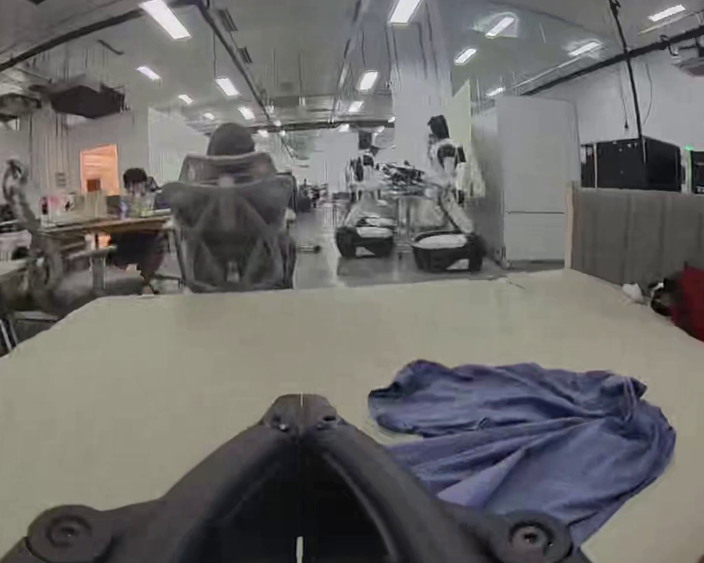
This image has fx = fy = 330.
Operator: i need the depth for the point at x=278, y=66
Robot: Seen from the camera, the point at x=278, y=66 lies at a depth of 6.898 m.
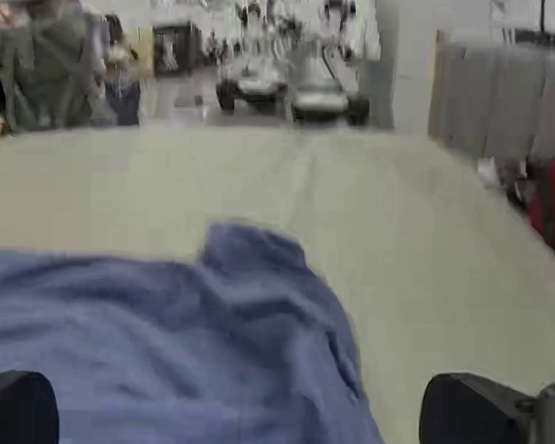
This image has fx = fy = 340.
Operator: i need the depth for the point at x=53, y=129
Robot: Seen from the camera, the point at x=53, y=129 lies at a depth of 1.137 m.
